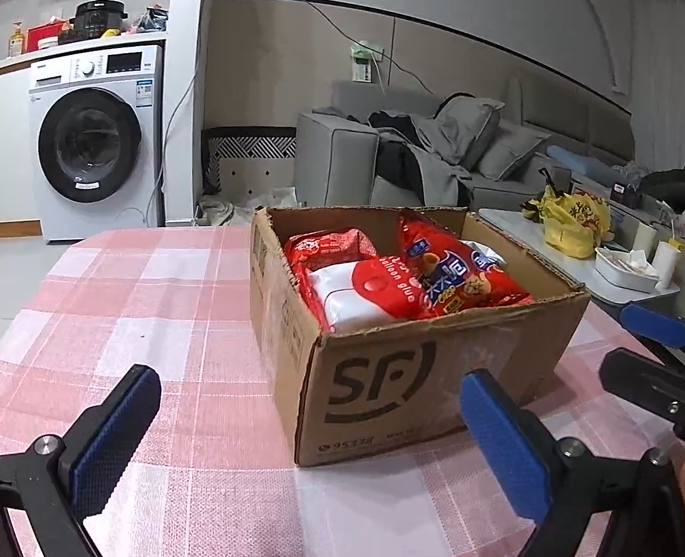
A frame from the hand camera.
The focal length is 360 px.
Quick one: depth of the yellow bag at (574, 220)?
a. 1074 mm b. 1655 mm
a
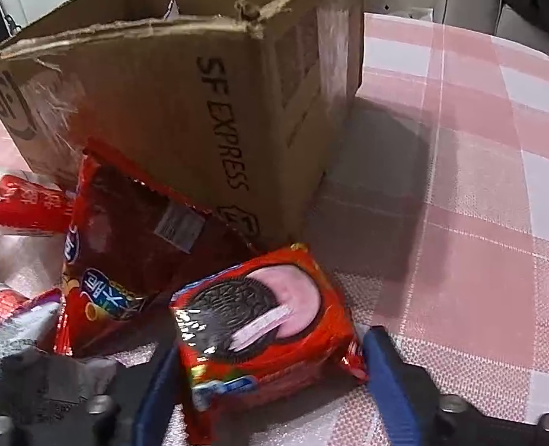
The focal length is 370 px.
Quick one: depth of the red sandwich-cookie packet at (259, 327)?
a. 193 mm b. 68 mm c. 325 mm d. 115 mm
d
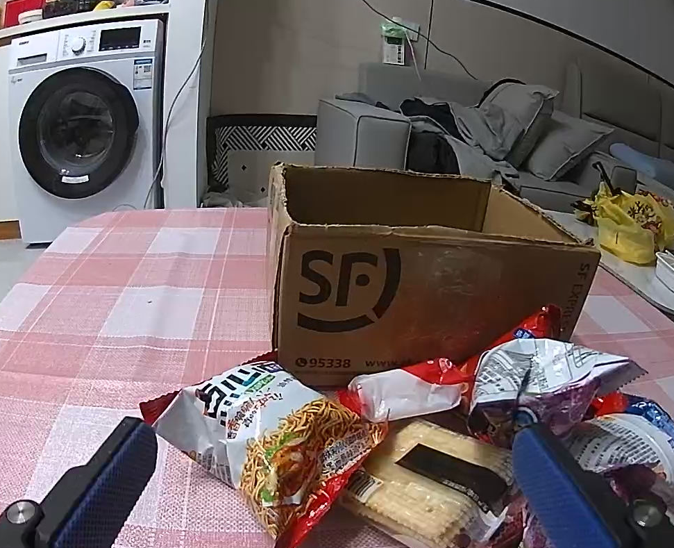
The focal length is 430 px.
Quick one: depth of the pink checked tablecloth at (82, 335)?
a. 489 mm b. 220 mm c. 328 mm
c
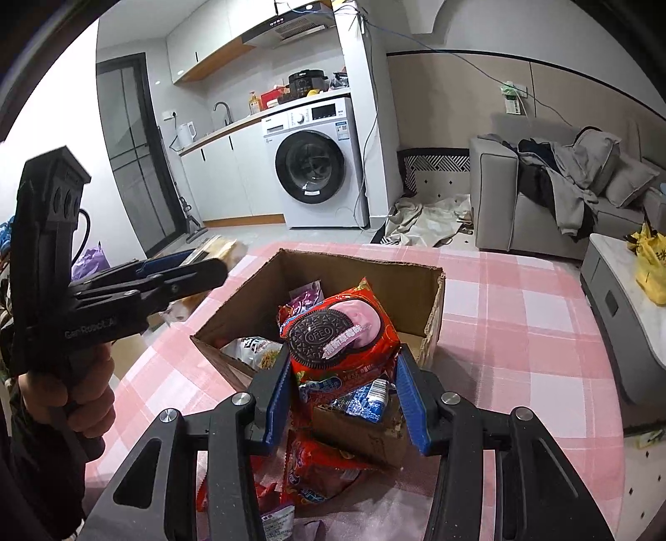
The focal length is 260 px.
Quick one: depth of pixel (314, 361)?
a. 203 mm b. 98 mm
b
